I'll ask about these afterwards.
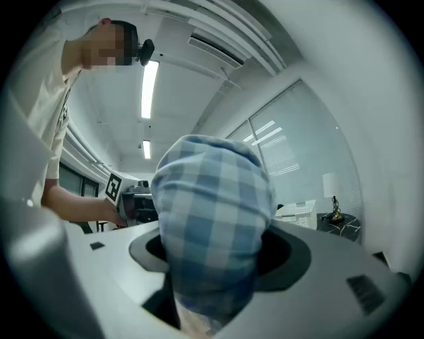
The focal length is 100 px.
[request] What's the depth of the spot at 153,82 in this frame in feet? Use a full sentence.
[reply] The distance from the camera to the spot at 153,82 is 3.7 feet.
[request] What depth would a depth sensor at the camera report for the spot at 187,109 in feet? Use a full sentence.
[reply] The scene depth at the spot at 187,109 is 7.8 feet.
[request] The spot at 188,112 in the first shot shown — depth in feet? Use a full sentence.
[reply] The spot at 188,112 in the first shot shown is at a depth of 8.2 feet.
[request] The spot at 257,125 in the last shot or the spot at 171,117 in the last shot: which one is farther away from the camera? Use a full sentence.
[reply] As for the spot at 257,125 in the last shot and the spot at 171,117 in the last shot, the farther away is the spot at 171,117 in the last shot.
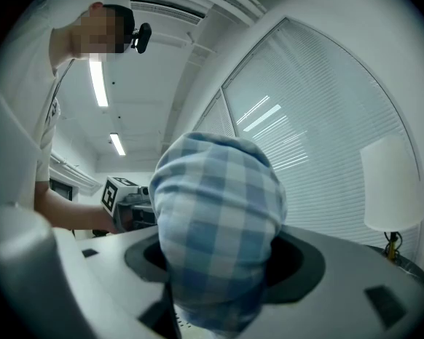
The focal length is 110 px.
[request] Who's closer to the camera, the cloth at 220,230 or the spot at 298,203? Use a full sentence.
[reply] Between the cloth at 220,230 and the spot at 298,203, the lens is nearest to the cloth at 220,230.
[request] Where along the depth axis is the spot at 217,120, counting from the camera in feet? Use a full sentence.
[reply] In camera coordinates, the spot at 217,120 has a depth of 4.3 feet.
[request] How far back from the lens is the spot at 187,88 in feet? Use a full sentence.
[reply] The spot at 187,88 sits 7.1 feet from the camera.
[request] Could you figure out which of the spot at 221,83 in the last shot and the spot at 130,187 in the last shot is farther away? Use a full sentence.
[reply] Between the spot at 221,83 in the last shot and the spot at 130,187 in the last shot, the greater distance from the camera belongs to the spot at 221,83 in the last shot.
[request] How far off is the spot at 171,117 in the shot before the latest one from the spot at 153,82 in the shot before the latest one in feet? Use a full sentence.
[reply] From the spot at 153,82 in the shot before the latest one to the spot at 171,117 in the shot before the latest one it is 4.8 feet.
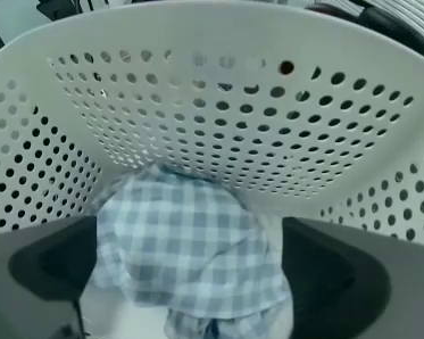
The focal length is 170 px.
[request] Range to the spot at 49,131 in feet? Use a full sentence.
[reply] The depth of the spot at 49,131 is 0.4 feet.
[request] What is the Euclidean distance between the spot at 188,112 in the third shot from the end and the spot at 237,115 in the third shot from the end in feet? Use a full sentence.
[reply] From the spot at 188,112 in the third shot from the end to the spot at 237,115 in the third shot from the end it is 4.5 feet.
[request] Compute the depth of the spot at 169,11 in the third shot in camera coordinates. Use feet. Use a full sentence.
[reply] The spot at 169,11 in the third shot lies at roughly 0.2 feet from the camera.
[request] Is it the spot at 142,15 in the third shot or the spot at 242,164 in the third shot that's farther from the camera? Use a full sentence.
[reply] Between the spot at 242,164 in the third shot and the spot at 142,15 in the third shot, the one that lies farther from the camera is the spot at 242,164 in the third shot.
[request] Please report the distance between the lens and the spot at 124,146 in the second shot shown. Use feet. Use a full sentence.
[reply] The estimated depth of the spot at 124,146 in the second shot shown from the camera is 11.4 feet.
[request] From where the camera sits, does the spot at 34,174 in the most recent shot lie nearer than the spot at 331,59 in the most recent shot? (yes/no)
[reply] no
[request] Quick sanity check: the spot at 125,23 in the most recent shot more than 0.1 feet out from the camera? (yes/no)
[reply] yes
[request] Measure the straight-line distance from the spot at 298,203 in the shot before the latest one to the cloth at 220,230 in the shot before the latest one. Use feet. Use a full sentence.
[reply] Measured point to point, the spot at 298,203 in the shot before the latest one and the cloth at 220,230 in the shot before the latest one are 2.5 feet apart.
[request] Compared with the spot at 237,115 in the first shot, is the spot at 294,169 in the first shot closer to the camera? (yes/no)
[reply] yes
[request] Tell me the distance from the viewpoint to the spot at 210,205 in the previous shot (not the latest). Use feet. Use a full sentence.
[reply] The distance between the camera and the spot at 210,205 in the previous shot (not the latest) comes out to 0.2 feet.
